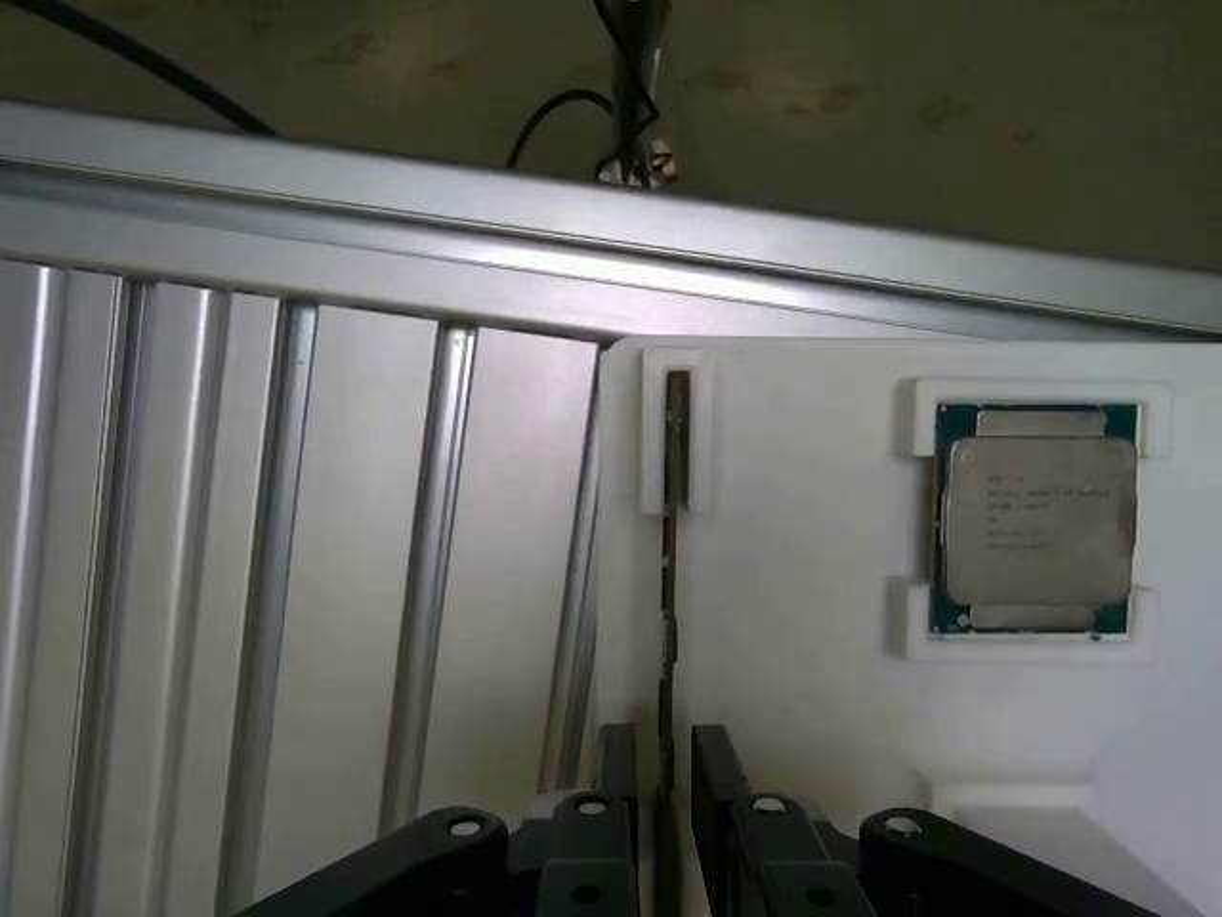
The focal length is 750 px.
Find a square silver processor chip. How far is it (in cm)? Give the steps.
Location: (1041, 507)
Opposite edges: (944, 520), (1135, 520)
Apparent size = 1135 - 944 = 191 px
Physical size ~ 4.1 cm
Depth = focal length * physical size / apparent size = 750 * 4.1 / 191 = 16.1 cm
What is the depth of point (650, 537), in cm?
17.8
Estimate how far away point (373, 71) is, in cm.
101.7
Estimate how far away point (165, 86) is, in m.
1.011
